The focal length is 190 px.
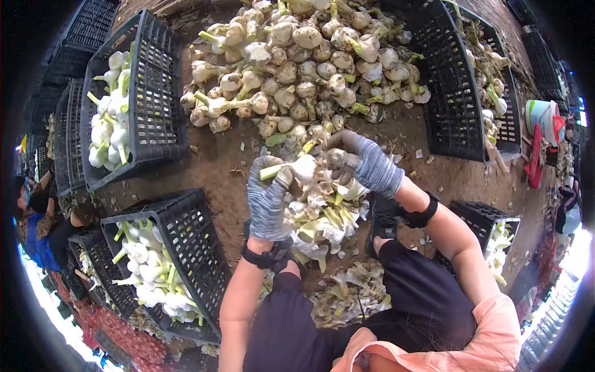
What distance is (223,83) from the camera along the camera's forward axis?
0.366 m

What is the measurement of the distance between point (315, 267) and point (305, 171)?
416mm

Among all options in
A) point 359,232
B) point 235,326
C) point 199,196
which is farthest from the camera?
point 359,232

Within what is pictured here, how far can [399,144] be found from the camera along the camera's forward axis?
493 millimetres

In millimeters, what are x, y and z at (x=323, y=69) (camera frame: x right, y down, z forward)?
(41, -256, 348)

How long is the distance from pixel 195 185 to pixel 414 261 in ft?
1.966

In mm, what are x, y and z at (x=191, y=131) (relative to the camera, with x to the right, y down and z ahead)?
(-329, -167, 467)

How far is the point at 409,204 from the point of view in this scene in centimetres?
26.6

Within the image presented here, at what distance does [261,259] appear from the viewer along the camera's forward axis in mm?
306

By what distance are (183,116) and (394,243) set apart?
2.166 ft

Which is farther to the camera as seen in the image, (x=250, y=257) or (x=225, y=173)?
(x=225, y=173)

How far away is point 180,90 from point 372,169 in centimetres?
56.4

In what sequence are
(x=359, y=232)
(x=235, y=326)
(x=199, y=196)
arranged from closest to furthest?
(x=235, y=326) → (x=199, y=196) → (x=359, y=232)

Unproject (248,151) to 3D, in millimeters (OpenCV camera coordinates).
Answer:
(-147, -99, 486)

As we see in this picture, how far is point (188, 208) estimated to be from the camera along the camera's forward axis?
16.72 inches

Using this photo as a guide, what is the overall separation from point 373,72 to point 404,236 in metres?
0.510

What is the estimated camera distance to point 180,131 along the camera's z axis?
0.444 metres

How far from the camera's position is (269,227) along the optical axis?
0.936 ft

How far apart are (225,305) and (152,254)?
258mm

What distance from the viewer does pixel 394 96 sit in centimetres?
42.2

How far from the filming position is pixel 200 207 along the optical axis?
0.489m

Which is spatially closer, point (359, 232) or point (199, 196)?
point (199, 196)
